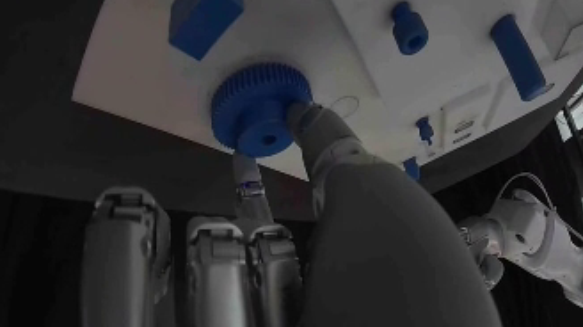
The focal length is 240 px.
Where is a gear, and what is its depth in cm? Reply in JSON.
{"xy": [260, 107], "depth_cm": 11.3}
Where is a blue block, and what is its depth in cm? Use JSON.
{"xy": [207, 2], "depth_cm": 5.1}
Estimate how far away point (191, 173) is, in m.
0.194
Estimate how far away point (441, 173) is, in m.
0.468
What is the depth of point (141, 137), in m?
0.133
